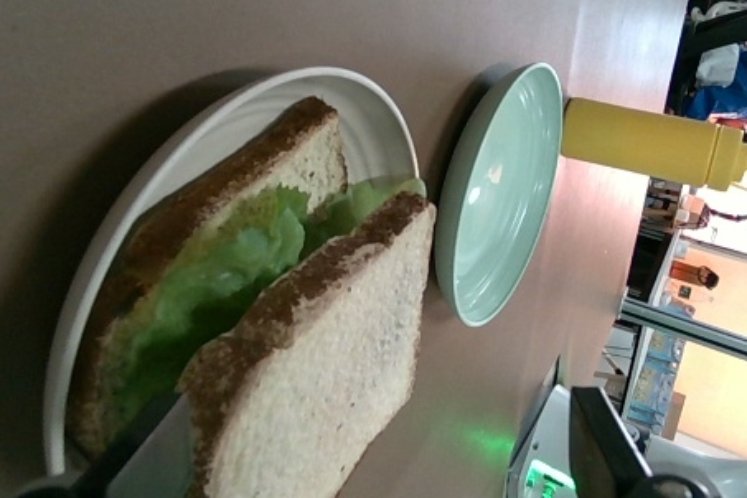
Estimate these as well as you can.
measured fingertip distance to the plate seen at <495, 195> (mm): 358
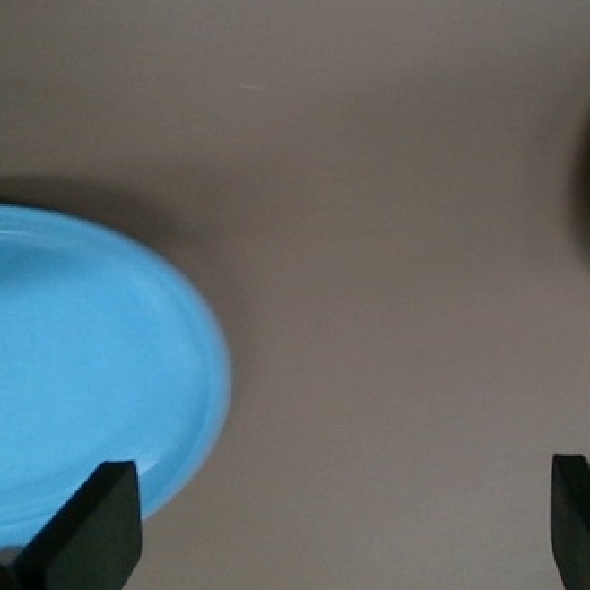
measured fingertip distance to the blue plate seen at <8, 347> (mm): 217
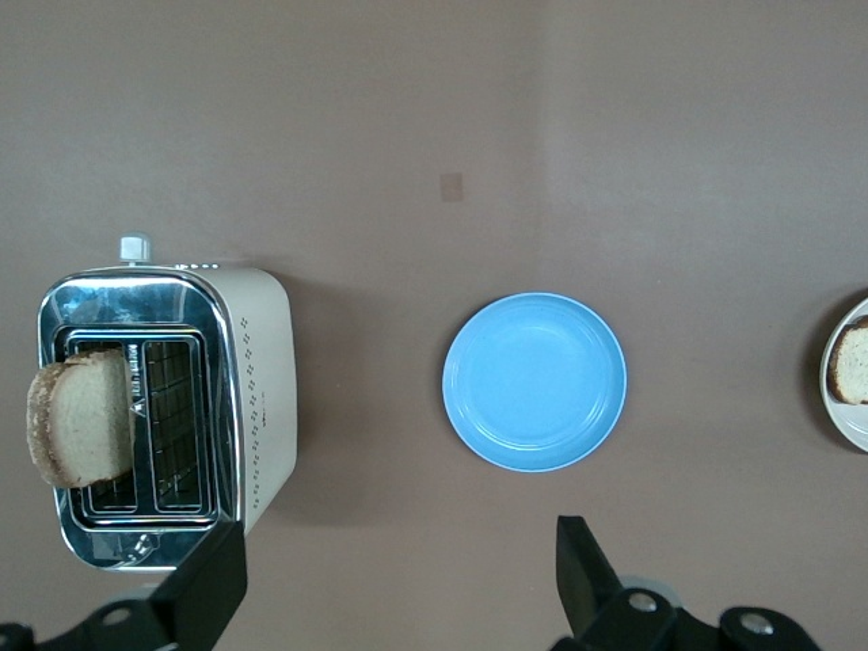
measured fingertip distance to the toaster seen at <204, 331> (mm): 294
